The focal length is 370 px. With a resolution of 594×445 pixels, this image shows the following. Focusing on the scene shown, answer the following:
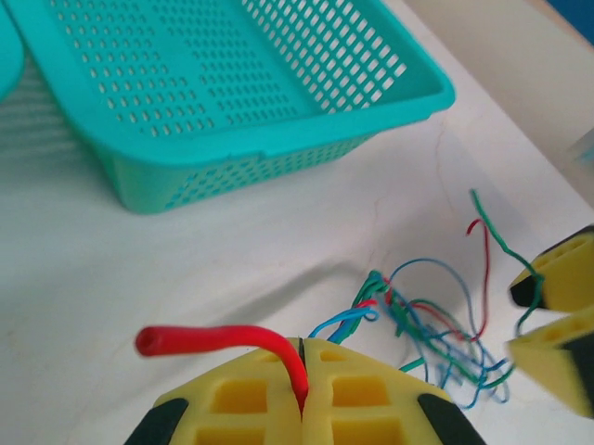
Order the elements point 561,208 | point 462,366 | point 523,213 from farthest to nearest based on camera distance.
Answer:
1. point 561,208
2. point 523,213
3. point 462,366

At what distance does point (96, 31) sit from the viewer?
28.3cm

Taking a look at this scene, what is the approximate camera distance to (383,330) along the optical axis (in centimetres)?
26.0

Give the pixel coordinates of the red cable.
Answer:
[213,338]

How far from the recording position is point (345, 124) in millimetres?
184

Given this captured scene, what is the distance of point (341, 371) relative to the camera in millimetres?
73

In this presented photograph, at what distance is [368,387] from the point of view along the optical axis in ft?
0.236

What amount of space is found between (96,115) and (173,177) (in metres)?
0.055

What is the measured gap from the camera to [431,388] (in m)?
0.066

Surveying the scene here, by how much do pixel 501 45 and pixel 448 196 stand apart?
41.7cm

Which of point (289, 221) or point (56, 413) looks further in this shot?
point (289, 221)

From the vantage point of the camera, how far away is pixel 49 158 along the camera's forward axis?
216mm

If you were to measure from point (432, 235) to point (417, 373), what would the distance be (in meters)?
0.133

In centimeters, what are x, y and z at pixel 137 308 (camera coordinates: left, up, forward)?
(8.6, -4.7, 19.6)

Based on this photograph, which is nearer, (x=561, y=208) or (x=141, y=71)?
(x=141, y=71)

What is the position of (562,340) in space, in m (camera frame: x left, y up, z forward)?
(-0.121, -0.054, 0.164)

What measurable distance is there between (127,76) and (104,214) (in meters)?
0.122

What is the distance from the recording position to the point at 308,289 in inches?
9.82
